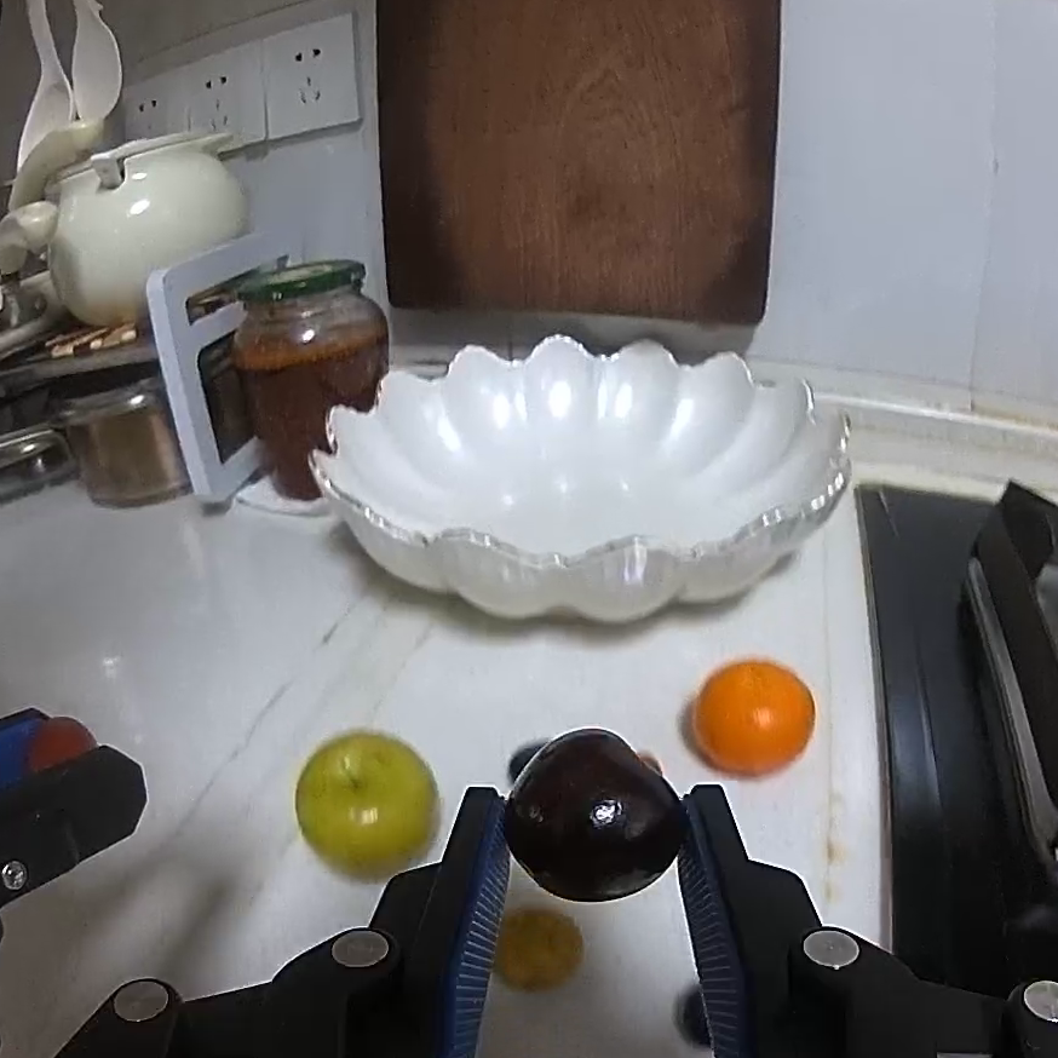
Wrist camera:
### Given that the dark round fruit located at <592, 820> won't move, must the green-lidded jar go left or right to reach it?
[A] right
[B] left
[A] right

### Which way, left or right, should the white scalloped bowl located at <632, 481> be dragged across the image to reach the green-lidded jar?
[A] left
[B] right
[A] left

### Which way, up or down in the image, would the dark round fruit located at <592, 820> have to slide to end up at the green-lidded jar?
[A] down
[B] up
[B] up

